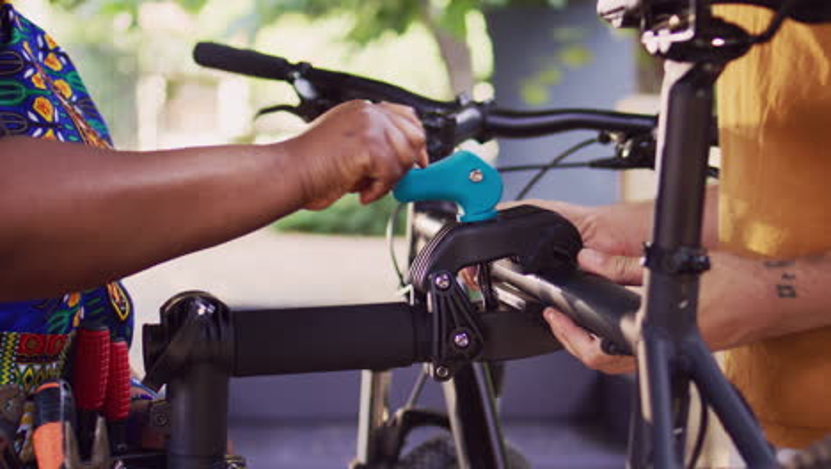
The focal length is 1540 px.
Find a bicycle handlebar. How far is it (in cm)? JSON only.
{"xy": [428, 111], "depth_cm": 178.3}
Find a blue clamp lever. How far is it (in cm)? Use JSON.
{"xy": [455, 185], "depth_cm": 137.4}
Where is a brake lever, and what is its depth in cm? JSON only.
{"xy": [300, 109], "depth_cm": 183.1}
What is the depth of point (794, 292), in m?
1.487
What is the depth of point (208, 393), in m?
1.304
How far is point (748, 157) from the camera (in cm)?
161.6
